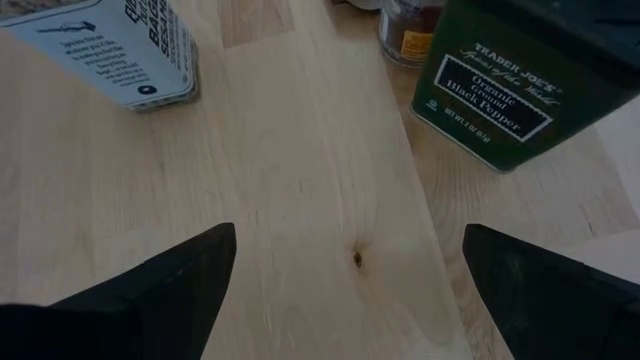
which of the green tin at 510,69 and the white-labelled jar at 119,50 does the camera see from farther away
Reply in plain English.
That would be the white-labelled jar.

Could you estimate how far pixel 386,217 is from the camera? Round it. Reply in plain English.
About 0.16 m from the camera.

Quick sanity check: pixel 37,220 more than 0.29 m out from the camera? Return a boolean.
false

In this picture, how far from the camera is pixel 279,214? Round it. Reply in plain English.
0.16 m or so.

